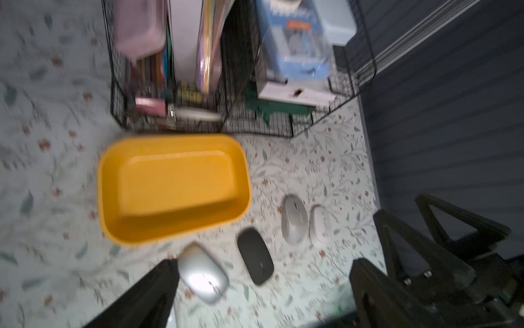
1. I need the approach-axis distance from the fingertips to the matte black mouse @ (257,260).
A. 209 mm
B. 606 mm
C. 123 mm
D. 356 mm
A
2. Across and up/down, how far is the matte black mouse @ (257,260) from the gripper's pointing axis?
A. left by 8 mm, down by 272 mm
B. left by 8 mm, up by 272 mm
A
